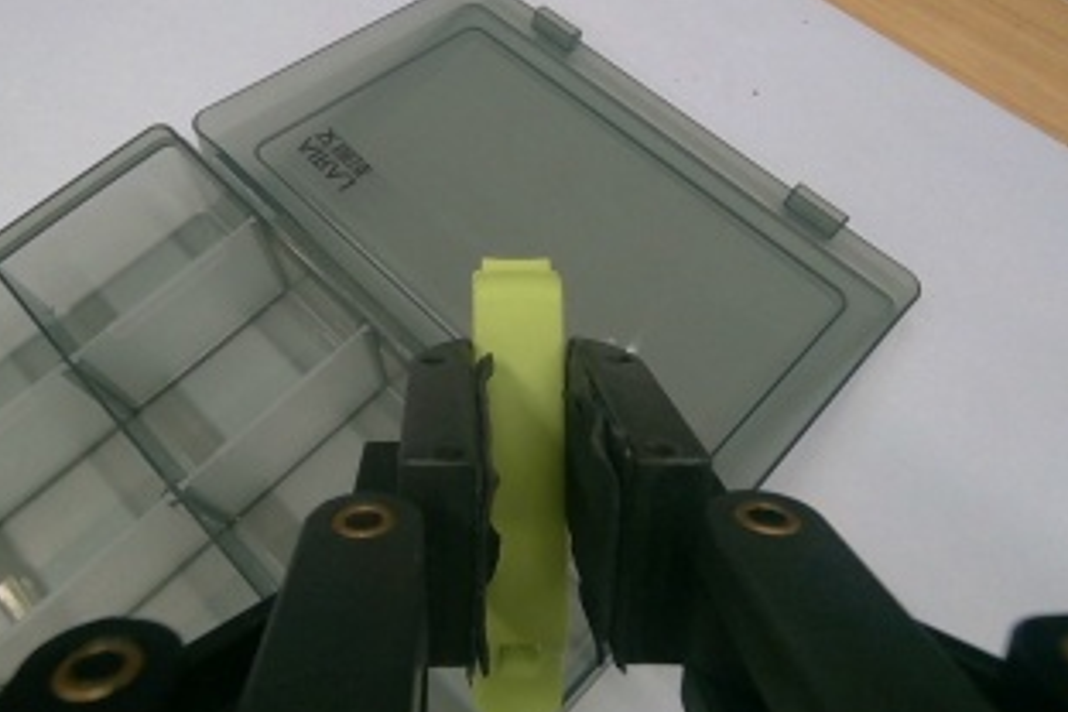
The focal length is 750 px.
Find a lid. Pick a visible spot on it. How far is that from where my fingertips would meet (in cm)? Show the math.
Where the fingertips would meet: at (513, 395), depth ≈ 11.2 cm
Lid: at (552, 200), depth ≈ 25.1 cm
Ahead = object depth − fingertip depth = 25.1 − 11.2 = 13.9 cm
Right of the fingertips ≈ 2.4 cm
Down from the fingertips ≈ -5.8 cm
Total distance = √(ahead² + right² + down²) = √(13.9² + 2.4² + (-5.8)²) = 15.3 cm
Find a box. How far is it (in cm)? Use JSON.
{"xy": [22, 405], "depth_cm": 19.0}
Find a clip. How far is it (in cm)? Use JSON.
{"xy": [518, 439], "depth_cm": 9.2}
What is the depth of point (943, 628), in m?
0.202
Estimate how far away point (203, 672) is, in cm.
5.9
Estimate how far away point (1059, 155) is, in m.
0.262
